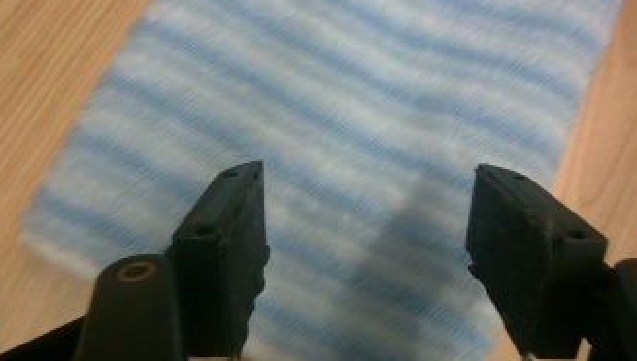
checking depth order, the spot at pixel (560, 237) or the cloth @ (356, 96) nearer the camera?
spot at pixel (560, 237)
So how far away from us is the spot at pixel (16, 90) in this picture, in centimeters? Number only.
15
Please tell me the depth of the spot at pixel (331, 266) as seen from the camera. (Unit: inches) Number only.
5
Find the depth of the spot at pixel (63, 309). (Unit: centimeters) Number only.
13
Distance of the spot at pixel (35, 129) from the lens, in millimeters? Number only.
146
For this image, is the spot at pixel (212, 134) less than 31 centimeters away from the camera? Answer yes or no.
yes
